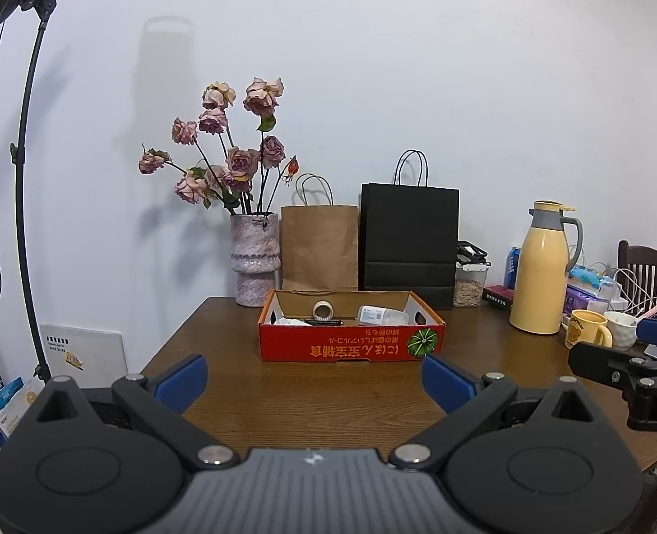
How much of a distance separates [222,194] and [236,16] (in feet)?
1.943

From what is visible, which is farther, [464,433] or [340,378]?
[340,378]

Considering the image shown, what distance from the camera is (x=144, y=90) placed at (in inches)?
32.34

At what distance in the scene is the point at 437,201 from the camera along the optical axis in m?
0.835

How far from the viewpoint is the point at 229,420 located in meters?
0.393

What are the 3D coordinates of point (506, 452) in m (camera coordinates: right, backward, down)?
(0.037, -0.055, 0.038)

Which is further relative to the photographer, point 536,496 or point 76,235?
point 76,235

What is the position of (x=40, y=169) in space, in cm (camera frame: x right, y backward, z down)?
(-102.5, -83.5, -35.7)

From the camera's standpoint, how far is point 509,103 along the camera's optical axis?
889 millimetres

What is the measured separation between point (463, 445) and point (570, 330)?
0.746m

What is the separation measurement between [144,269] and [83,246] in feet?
0.847

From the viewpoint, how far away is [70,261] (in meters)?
0.910

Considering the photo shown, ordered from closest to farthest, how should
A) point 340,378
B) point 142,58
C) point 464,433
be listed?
point 464,433
point 340,378
point 142,58

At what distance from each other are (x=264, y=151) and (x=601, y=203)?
4.061ft

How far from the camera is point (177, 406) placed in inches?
4.06

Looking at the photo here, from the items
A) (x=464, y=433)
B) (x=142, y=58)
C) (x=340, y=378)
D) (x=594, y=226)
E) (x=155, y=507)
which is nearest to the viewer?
(x=155, y=507)

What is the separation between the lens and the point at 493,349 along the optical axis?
0.619 meters

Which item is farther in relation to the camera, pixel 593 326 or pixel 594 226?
pixel 594 226

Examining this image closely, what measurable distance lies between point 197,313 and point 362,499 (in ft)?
2.667

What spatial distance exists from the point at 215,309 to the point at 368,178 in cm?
54.7

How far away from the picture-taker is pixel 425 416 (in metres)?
0.412

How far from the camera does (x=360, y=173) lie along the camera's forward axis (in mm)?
916

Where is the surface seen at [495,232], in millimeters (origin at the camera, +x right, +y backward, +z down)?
(530, -973, -112)
